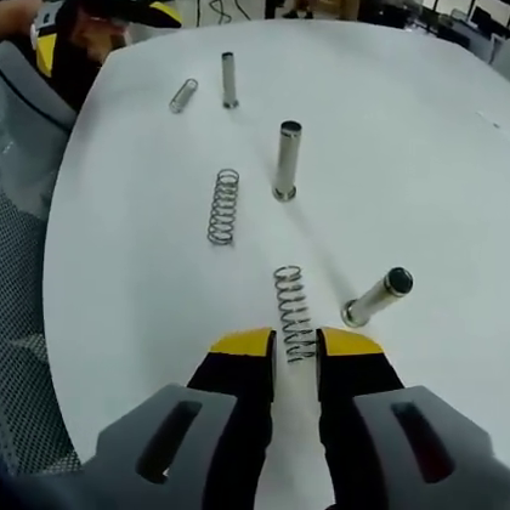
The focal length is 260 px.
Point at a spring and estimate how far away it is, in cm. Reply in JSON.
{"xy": [299, 340], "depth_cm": 12.5}
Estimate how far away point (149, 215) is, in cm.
16.1
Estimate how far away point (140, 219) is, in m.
0.16
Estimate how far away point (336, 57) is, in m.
0.35
